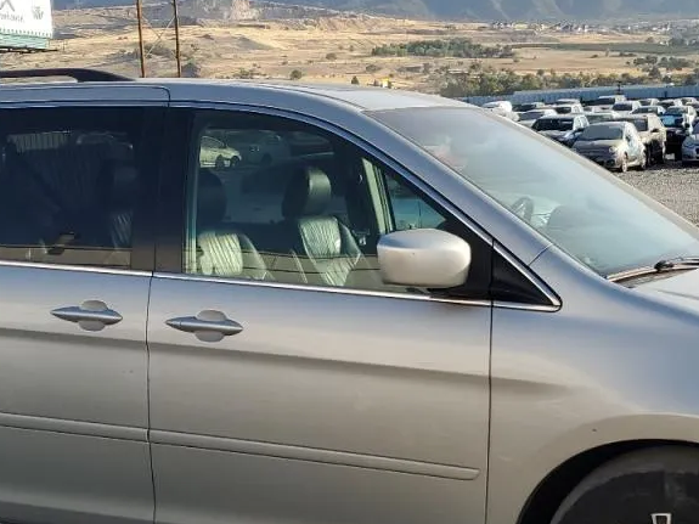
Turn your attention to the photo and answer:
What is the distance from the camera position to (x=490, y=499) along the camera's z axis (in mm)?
3834

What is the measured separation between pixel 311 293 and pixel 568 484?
1.00 meters

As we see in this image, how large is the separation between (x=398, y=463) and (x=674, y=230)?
1496mm

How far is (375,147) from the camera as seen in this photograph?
416 cm

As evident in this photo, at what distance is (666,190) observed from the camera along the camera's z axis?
25987 mm

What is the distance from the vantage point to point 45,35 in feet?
208

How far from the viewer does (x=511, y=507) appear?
3.82 metres

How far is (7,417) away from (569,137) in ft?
102

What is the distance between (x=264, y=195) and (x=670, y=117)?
151ft

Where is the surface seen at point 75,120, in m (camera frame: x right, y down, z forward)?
(-0.98, -0.50, 4.62)

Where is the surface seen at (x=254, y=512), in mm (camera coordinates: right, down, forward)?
(-313, 827, 4161)

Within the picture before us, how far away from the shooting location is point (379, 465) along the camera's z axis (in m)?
3.93

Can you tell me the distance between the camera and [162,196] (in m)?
4.38

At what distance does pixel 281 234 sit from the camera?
13.9 feet

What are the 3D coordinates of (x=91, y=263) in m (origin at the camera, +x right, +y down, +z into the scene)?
(-0.89, 0.01, 4.43)

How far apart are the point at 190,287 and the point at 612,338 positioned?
140 centimetres

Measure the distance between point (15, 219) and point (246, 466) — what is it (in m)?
1.29

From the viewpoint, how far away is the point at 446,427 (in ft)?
12.6
